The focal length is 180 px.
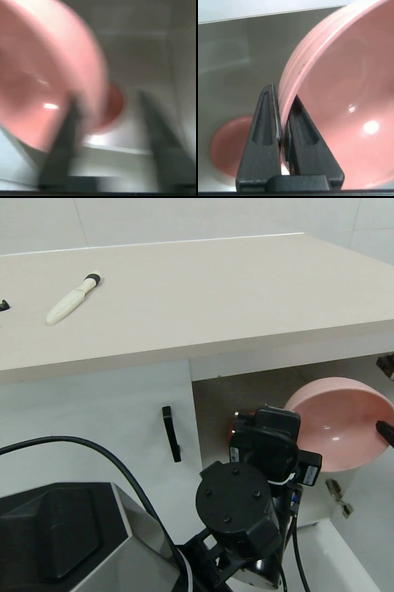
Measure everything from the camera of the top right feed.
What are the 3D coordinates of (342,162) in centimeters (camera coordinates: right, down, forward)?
(3.9, 5.6, 16.1)

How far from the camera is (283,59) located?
0.573m

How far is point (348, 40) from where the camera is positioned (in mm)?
138

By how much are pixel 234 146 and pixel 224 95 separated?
0.635ft

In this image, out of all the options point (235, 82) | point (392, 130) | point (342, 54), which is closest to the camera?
point (342, 54)

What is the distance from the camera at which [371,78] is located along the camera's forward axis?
0.168 m

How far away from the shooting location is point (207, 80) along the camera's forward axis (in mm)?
527

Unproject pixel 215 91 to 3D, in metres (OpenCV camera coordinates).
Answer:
(-0.246, -0.019, 0.508)

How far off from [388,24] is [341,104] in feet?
0.231

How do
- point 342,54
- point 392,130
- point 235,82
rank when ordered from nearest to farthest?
point 342,54
point 392,130
point 235,82

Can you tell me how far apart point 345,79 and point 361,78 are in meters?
0.016

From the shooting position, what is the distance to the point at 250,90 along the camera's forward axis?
1.789ft

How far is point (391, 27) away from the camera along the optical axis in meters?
0.137

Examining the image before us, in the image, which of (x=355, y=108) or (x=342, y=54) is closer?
(x=342, y=54)

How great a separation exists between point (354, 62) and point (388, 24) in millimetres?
34

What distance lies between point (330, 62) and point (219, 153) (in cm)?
31.8

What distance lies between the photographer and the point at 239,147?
14.75 inches

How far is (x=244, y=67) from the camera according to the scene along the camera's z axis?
601mm

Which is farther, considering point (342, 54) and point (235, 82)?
point (235, 82)

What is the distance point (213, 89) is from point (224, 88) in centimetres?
3.3

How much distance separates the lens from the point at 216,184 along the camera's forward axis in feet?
1.041

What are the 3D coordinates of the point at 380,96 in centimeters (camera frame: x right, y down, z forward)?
(7.4, -0.1, 17.4)
